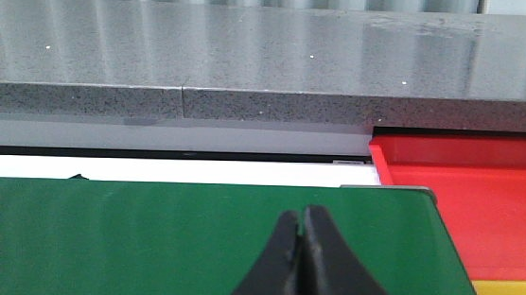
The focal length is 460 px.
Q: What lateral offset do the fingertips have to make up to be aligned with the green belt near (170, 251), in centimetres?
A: For the fingers to line up with the green belt near (170, 251), the hand should shift 8.8 centimetres left.
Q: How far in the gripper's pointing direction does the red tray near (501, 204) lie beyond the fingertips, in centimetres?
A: The approach depth from the fingertips to the red tray near (501, 204) is about 33.0 centimetres.
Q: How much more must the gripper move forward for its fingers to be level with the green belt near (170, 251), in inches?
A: Looking down the gripper's axis, the fingertips are behind the green belt near (170, 251) by 6.2 inches.
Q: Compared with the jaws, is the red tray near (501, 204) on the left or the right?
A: Relative to the gripper, the red tray near (501, 204) is on the right.
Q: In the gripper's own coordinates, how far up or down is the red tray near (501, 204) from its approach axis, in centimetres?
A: The up/down move of the end effector in its own frame that lines it up with the red tray near (501, 204) is 18.6 centimetres down.
